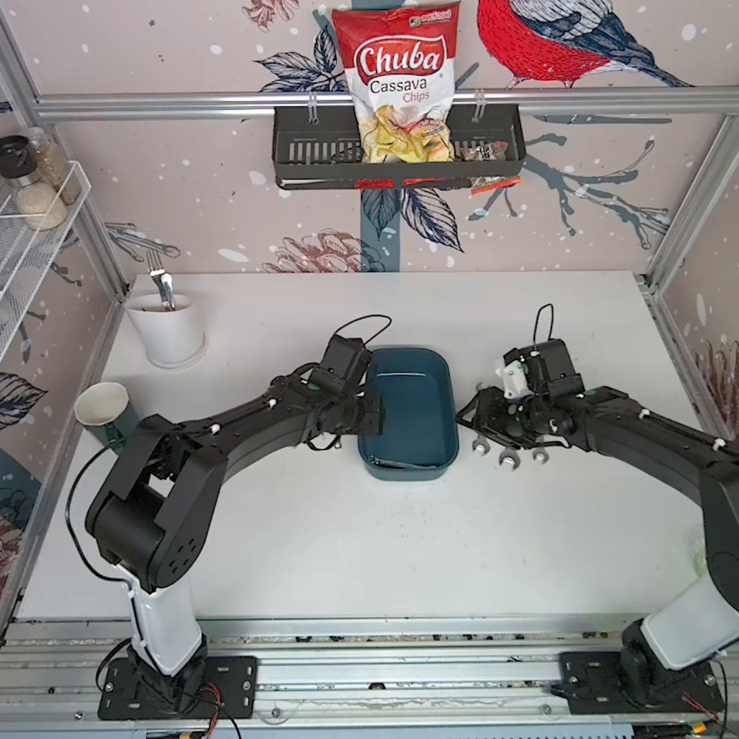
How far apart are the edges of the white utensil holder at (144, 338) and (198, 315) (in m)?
0.12
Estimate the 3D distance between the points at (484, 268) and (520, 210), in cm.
14.7
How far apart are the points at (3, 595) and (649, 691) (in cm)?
92.3
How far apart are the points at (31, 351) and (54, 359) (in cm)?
4.4
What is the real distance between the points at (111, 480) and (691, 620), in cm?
58.7
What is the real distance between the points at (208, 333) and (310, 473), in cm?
38.5
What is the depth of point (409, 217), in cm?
118.5
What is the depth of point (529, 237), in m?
1.23
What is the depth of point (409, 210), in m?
1.17
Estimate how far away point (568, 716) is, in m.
0.73
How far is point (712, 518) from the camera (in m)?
0.48
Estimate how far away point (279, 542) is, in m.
0.88
